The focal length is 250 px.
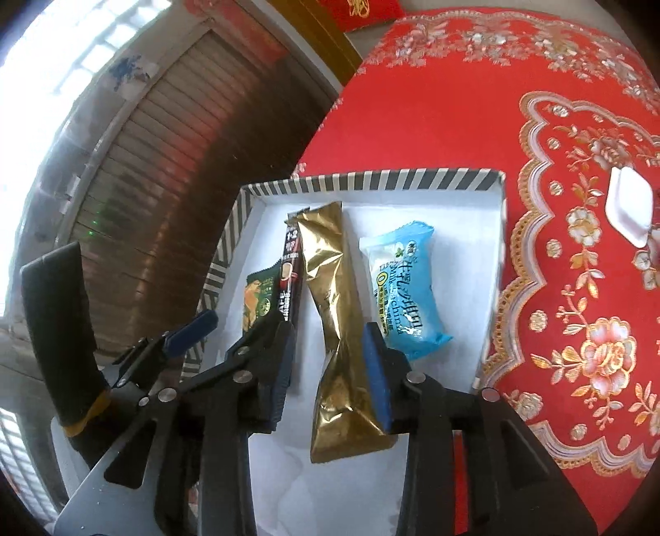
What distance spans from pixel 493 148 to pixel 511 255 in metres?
0.086

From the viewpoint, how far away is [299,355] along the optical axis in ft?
0.591

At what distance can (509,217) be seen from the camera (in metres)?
0.128

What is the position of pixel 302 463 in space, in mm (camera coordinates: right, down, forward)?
(-18, 143, 147)

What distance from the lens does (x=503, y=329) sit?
11.3 centimetres

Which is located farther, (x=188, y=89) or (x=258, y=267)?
(x=188, y=89)

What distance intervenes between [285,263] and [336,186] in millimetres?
72

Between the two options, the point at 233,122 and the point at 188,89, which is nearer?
the point at 188,89

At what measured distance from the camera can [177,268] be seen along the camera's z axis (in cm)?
39.4

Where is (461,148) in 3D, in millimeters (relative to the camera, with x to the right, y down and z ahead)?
(103, -93, 159)

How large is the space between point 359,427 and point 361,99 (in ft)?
1.006

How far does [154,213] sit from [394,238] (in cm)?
37.6

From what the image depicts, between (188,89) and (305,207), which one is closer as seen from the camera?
(305,207)

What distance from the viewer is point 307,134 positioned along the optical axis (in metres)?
0.515

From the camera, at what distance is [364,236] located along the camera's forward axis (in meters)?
0.180

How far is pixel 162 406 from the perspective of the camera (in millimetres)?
59

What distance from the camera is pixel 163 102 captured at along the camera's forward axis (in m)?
0.275
